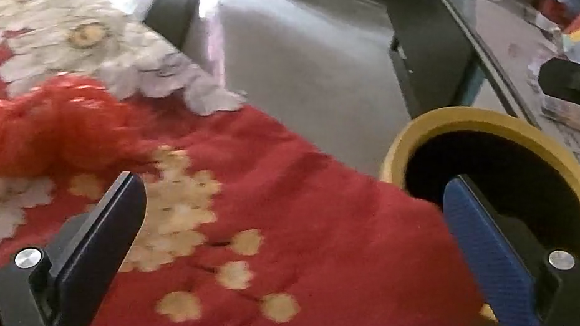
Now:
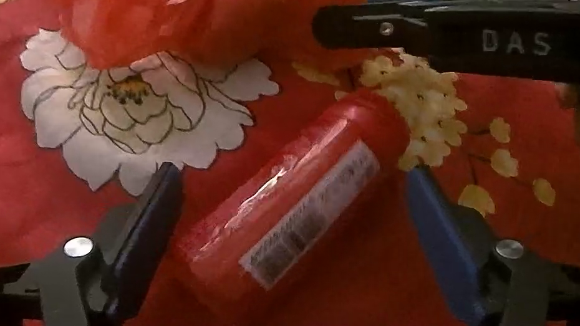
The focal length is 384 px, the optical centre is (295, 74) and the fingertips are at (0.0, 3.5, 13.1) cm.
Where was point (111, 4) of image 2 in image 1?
out of view
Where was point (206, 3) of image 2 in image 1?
[2, 138]
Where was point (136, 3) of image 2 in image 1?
out of view
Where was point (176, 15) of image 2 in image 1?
out of view
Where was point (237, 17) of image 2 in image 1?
[21, 146]
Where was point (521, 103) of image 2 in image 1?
[293, 215]
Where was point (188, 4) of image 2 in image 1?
out of view
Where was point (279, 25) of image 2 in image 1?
[53, 152]
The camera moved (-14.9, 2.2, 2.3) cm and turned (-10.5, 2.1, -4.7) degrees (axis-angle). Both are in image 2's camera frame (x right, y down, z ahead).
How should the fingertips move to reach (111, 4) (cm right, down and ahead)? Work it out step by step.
Match in image 1: out of view, so can't triangulate
Depth ≈ 13.0 cm
Right of the camera ≈ -6.9 cm
Down from the camera ≈ -2.6 cm
From the fingertips = (right, down, depth) - fingertips = (-6.9, -2.6, 13.0) - (0.0, 3.5, 13.1) = (-6.9, -6.1, -0.1) cm
Would the fingertips close on that exact spot? no
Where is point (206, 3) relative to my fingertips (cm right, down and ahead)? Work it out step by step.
Match in image 1: (2, 138)
Lens distortion: too large to triangulate
Depth ≈ 14.8 cm
Right of the camera = (x - centre x) * depth / focal length = (206 - 295) * 14.8 / 384 = -3.4 cm
Down from the camera = (y - centre y) * depth / focal length = (3 - 74) * 14.8 / 384 = -2.7 cm
From the fingertips = (right, down, depth) - fingertips = (-3.4, -2.7, 14.8) - (0.0, 3.5, 13.1) = (-3.4, -6.2, 1.7) cm
Would the fingertips close on that exact spot? no
